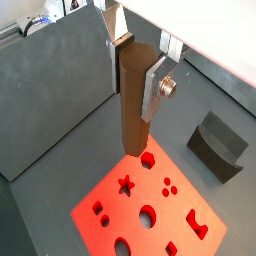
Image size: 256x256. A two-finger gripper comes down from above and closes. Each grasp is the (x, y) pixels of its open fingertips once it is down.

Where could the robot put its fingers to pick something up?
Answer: [[209, 170], [222, 155]]

